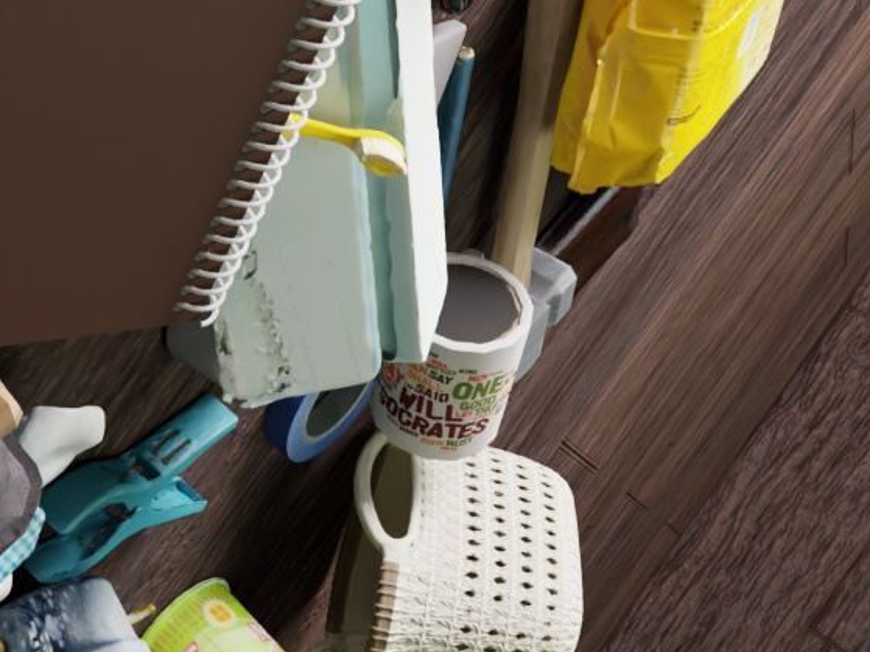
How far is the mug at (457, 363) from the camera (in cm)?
79.6
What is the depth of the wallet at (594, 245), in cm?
102.6
